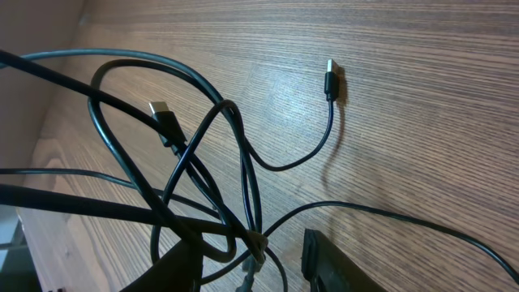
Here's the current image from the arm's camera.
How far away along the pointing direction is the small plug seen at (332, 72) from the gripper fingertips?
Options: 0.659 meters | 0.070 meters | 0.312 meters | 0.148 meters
0.148 meters
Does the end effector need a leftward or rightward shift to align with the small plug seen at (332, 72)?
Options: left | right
right
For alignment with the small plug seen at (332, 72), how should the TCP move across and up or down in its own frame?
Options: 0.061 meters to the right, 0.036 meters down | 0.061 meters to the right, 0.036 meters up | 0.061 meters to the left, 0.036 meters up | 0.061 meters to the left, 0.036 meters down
0.061 meters to the right, 0.036 meters up
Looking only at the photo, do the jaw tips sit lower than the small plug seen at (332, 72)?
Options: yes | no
yes
